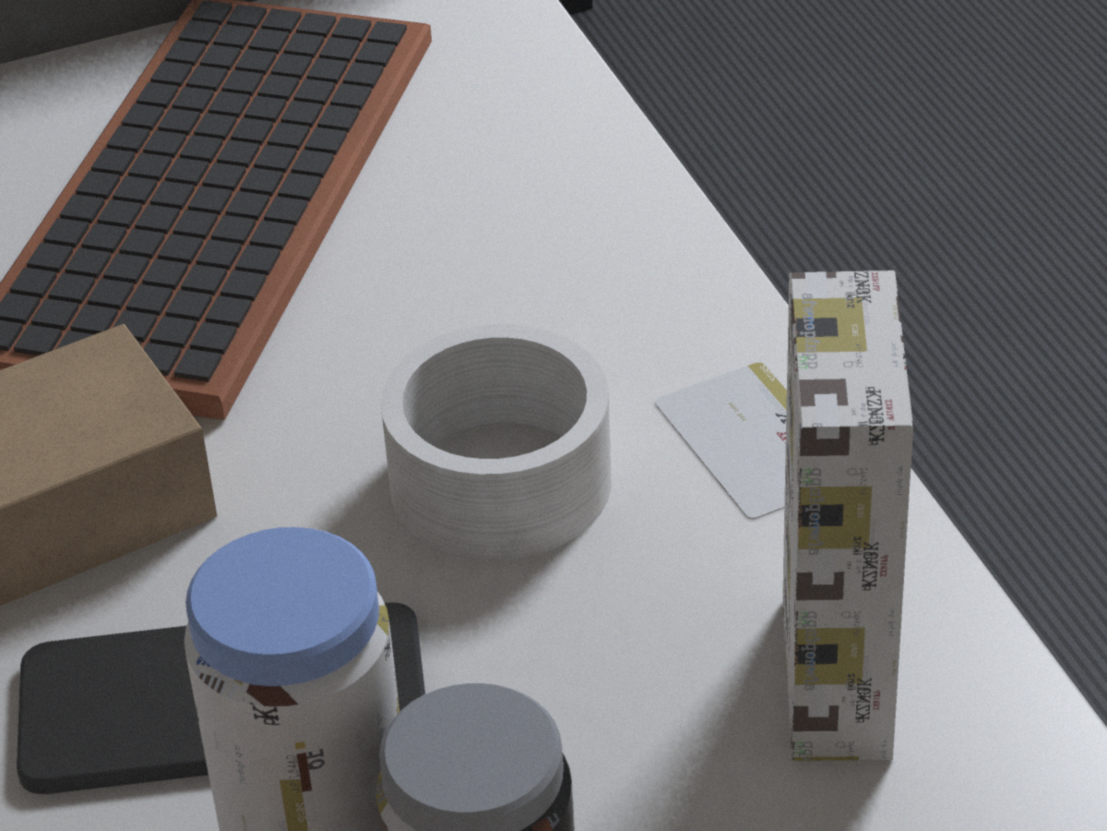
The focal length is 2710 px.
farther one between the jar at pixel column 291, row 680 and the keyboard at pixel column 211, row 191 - The keyboard
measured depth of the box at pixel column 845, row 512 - 0.933 meters
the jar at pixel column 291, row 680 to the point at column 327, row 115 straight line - 0.490 meters
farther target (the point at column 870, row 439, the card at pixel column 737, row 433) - The card at pixel column 737, row 433
